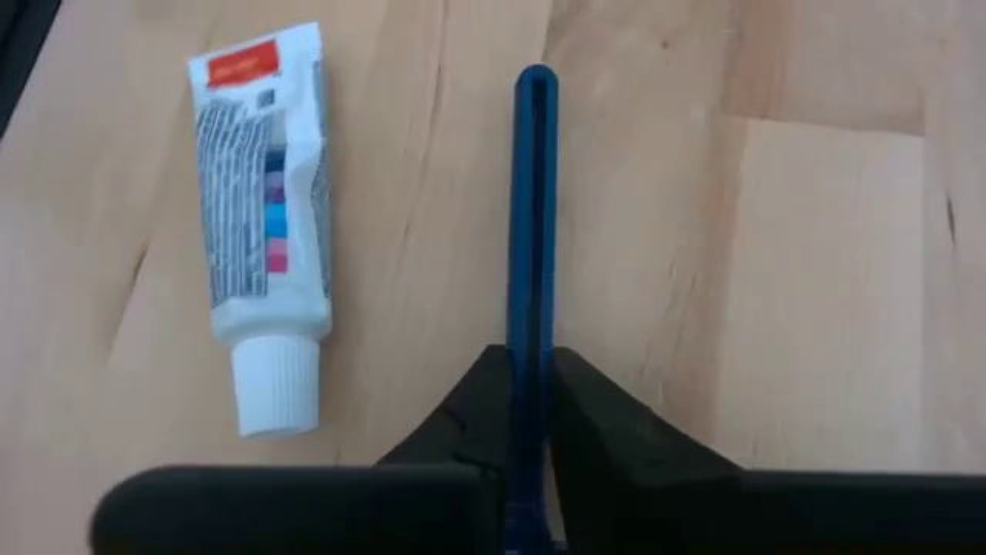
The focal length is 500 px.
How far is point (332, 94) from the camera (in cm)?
12.4
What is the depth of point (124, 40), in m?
0.133
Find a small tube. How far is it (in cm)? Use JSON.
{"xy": [254, 77], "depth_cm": 10.8}
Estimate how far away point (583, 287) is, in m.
0.109
